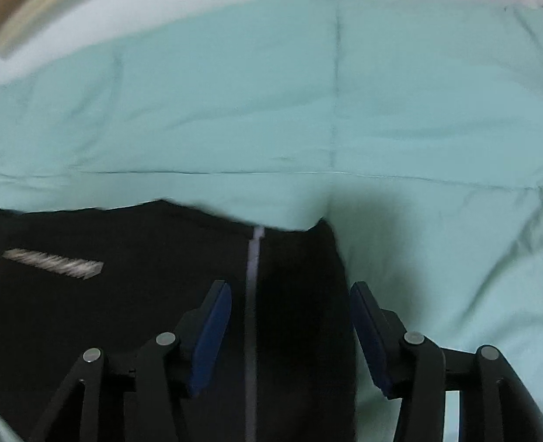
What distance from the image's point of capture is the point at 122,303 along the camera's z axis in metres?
0.220

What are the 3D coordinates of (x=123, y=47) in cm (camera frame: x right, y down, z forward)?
(-33.9, -37.9, 43.6)

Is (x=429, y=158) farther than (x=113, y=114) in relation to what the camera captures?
No

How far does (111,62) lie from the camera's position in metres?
0.436

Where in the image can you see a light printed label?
[54, 264]

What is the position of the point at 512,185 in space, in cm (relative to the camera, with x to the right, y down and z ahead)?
(28.9, -4.3, 22.5)

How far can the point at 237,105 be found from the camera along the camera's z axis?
359mm

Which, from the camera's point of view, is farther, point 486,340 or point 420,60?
point 420,60

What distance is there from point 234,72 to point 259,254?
11.51 inches

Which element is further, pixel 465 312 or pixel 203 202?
pixel 203 202

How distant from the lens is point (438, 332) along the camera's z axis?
0.207 metres

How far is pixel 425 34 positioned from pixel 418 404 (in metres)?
0.475

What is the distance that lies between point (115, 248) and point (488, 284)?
0.400m

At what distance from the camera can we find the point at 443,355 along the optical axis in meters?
0.063

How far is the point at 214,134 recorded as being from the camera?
35.5 centimetres

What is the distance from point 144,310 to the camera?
0.216 metres

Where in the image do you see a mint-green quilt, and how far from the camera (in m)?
(338, 100), 0.329 m

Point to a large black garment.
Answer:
[128,298]

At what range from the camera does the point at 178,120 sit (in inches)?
14.75

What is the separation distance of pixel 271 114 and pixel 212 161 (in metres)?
0.102
